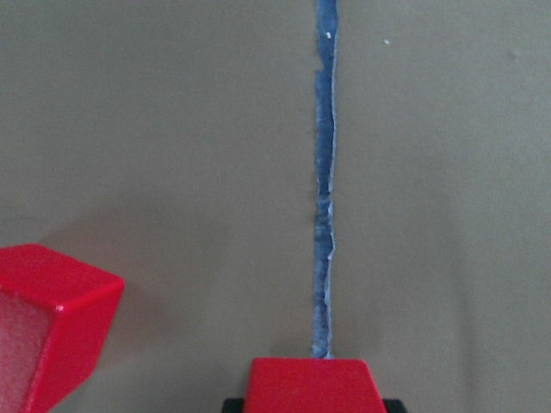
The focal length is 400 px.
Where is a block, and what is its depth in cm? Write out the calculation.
Position in the image: (284, 385)
Opposite edges: (248, 385), (375, 385)
Apparent size = 375 − 248 = 127 px
Actual size ≈ 4.6 cm
Distance from the camera = focal length × actual size ÷ apparent size = 400 × 4.6 ÷ 127 = 14.5 cm
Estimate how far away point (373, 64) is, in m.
0.178
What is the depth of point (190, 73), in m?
0.183
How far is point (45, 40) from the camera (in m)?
0.187
